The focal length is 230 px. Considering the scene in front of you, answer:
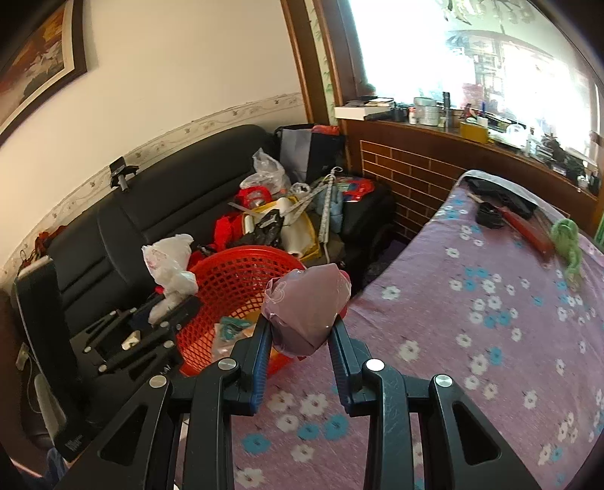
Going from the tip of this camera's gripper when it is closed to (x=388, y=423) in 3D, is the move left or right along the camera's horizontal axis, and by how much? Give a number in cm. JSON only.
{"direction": "right", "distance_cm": 2.4}

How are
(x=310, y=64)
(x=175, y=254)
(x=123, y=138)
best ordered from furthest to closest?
1. (x=310, y=64)
2. (x=123, y=138)
3. (x=175, y=254)

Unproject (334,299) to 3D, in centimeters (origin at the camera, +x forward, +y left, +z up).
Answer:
(10.8, -1.7, -1.9)

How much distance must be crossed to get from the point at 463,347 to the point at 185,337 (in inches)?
14.08

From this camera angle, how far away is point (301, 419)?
7.27 inches

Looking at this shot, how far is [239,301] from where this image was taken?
38.9 centimetres

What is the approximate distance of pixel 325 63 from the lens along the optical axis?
0.942m

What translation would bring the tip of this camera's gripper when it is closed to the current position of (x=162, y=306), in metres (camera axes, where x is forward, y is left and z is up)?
(0.044, 0.118, -0.003)

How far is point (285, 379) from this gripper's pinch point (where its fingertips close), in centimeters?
12.9

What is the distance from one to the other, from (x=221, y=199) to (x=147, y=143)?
545 mm

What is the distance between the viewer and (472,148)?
0.535 metres

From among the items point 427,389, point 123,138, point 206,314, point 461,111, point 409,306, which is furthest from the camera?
point 123,138

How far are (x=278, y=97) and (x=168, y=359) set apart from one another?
5.104ft

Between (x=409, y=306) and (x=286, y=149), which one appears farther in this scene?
(x=286, y=149)

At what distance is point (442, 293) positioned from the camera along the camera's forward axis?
260 mm

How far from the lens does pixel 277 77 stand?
112.6cm

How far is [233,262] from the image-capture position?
1.142 feet

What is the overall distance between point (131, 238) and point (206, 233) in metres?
0.360

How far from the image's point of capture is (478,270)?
27.1cm

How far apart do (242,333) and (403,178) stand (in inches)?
35.20

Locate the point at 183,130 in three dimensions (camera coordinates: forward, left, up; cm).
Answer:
(99.7, 61.9, 70.2)

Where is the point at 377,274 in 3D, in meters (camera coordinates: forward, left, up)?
(0.942, -0.338, -0.061)

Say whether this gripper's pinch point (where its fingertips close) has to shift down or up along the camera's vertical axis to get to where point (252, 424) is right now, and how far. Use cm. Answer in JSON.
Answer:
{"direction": "down", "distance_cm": 12.8}

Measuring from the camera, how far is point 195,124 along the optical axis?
1.023 metres

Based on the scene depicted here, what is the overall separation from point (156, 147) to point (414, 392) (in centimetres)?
134.5

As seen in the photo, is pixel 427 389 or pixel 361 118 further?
pixel 361 118

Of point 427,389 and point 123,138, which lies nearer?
point 427,389
